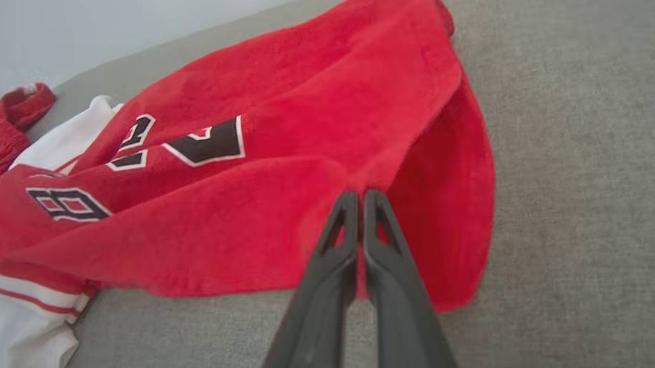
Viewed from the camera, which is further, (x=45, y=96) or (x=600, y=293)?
(x=45, y=96)

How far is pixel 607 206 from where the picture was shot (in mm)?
133

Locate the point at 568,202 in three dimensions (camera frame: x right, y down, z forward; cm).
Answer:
(10.4, 0.8, 14.1)

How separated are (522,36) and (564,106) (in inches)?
2.53

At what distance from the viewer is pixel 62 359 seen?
23.5 cm

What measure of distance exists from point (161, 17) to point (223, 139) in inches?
21.19

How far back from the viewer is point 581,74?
0.167 m

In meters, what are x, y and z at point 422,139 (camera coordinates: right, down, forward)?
(0.046, -0.022, 0.166)

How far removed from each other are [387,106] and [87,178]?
17.9cm

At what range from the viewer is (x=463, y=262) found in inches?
5.79

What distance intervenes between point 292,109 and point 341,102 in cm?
2.9

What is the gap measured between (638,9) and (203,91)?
28.5cm

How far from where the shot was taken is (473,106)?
0.548 ft

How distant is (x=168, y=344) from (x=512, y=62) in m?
0.250

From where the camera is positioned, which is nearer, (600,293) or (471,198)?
(600,293)

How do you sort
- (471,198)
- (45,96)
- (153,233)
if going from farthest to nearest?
(45,96)
(153,233)
(471,198)

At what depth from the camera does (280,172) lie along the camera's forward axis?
0.187 metres

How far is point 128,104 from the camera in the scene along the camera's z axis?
278mm

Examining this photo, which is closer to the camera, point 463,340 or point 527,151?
point 463,340

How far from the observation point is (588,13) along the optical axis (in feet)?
0.616

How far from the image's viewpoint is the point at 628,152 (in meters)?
0.138

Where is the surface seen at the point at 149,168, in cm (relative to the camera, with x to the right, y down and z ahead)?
(-10.2, -0.9, 21.8)

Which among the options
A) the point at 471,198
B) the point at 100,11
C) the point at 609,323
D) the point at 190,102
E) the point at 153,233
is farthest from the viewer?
the point at 100,11
